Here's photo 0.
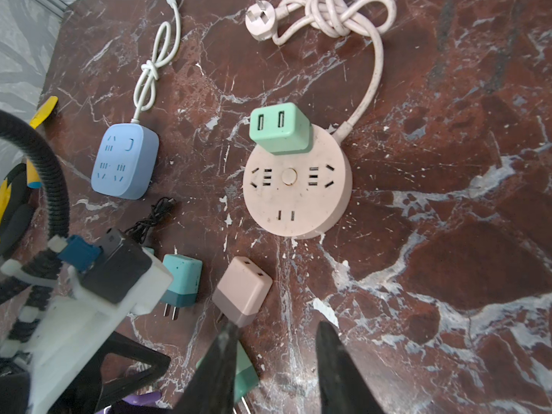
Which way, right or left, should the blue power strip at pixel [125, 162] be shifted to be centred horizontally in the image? right
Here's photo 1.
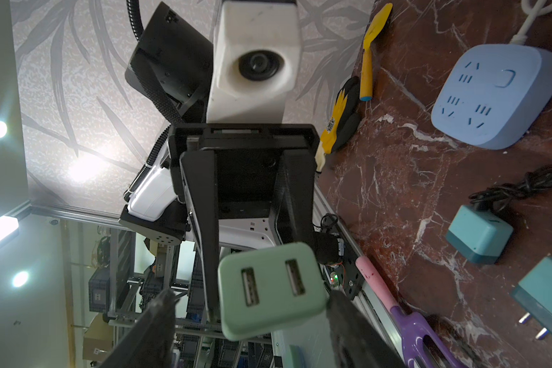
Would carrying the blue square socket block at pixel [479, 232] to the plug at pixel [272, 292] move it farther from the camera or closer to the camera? closer
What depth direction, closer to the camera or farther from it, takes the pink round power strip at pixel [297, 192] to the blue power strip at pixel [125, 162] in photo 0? farther
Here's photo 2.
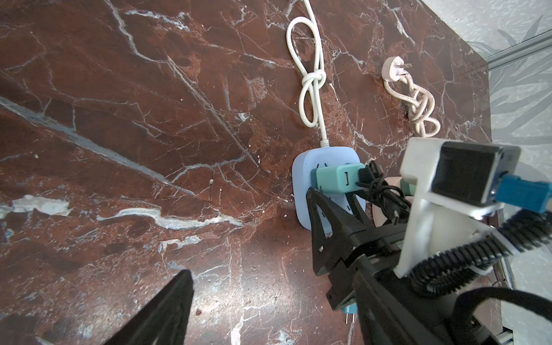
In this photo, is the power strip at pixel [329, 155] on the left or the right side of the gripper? right
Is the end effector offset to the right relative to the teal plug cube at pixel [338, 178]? nope
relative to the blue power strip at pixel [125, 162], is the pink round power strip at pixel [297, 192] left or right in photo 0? right
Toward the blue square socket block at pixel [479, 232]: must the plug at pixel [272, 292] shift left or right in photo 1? right
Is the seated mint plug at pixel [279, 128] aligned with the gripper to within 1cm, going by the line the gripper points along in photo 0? nope
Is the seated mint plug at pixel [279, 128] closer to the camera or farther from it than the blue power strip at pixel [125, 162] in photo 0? closer
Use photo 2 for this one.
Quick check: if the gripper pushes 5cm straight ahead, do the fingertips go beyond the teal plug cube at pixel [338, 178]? nope
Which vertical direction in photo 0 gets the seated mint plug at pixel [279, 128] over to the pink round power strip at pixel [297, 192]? down
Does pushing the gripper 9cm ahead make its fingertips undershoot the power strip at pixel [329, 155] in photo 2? yep
